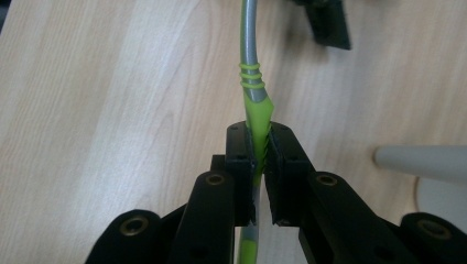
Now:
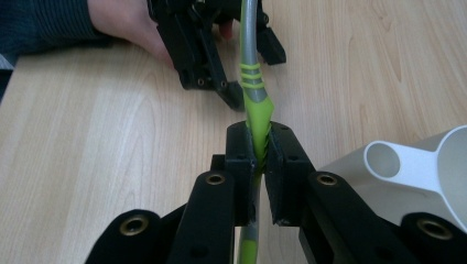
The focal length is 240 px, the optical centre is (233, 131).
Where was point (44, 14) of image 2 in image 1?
out of view
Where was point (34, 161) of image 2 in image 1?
[64, 49]
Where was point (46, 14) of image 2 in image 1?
out of view
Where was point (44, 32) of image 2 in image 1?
out of view
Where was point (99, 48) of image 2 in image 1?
out of view
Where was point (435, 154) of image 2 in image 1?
out of view
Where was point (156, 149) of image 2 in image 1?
[208, 68]
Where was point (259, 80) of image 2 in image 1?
moved
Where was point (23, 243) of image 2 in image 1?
[51, 140]
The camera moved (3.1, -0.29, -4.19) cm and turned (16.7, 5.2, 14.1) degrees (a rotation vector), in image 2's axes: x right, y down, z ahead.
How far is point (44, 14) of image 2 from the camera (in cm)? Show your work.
Match in image 1: out of view, so can't triangulate
Estimated depth: about 19.2 cm
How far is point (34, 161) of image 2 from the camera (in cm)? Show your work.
Match in image 1: (64, 49)
Lens distortion: small
Corrected for the turn = (64, 49) rotated by (-16.7, -5.2, -14.1) degrees = (28, 165)
Disparity in x = 28 - 34 = -6 px, too small to triangulate
Estimated depth: about 20.0 cm
